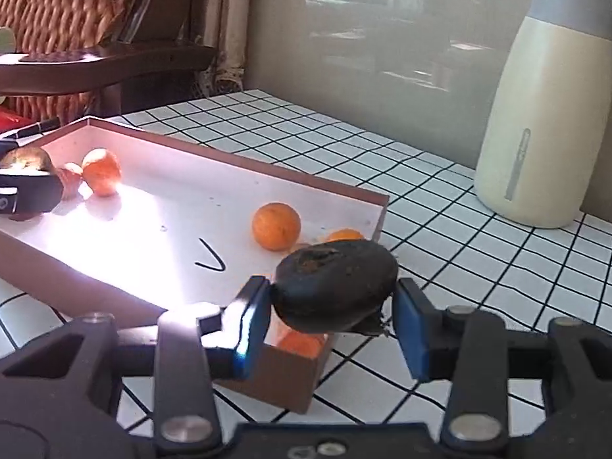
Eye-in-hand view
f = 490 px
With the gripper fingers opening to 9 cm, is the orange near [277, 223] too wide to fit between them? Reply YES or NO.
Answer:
NO
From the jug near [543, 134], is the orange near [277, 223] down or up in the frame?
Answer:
Down
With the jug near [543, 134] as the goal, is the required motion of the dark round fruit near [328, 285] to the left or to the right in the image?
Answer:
Right
